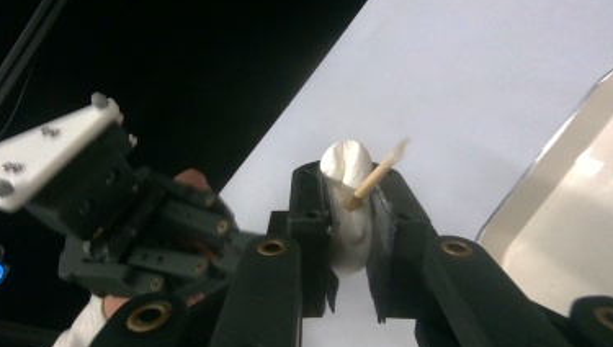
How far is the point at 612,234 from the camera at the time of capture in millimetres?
163

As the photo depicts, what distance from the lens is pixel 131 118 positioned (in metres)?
0.975

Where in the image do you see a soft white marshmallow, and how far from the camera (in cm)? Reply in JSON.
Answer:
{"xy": [344, 223], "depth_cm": 9.4}

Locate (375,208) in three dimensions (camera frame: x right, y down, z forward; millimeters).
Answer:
(18, 9, 94)

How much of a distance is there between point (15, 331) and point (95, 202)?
1168 millimetres

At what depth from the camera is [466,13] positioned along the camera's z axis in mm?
313

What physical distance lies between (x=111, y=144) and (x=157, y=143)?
917 millimetres

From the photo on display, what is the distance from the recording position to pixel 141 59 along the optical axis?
36.27 inches

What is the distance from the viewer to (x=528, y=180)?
7.34 inches

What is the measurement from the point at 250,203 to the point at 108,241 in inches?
9.92

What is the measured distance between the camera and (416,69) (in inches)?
12.87

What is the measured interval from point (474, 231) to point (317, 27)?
0.930m

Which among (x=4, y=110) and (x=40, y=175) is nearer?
(x=40, y=175)

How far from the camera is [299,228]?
0.260ft

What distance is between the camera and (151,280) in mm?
174

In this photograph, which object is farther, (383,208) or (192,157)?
(192,157)

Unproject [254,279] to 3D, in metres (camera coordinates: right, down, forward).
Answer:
(-0.009, 0.018, 0.062)
